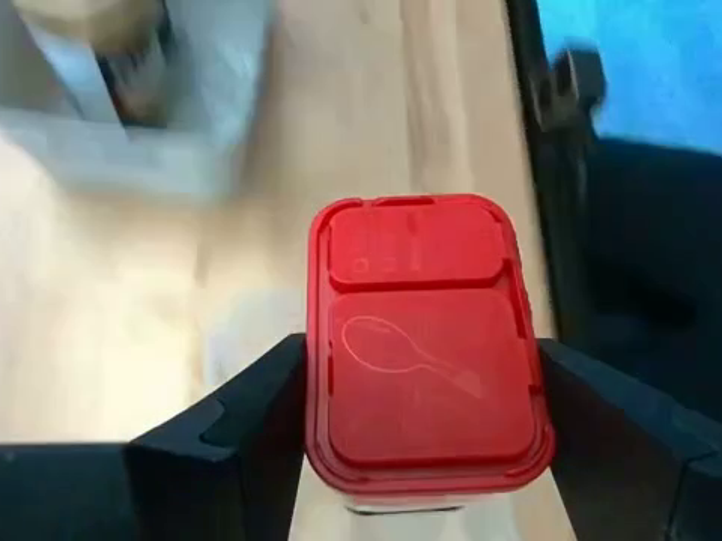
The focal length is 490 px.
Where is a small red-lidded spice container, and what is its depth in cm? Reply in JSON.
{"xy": [427, 353], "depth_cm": 9.7}
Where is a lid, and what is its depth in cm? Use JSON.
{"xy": [328, 450], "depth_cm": 9.0}
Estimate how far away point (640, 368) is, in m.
0.335
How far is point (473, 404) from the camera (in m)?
0.092
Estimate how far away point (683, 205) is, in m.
0.385
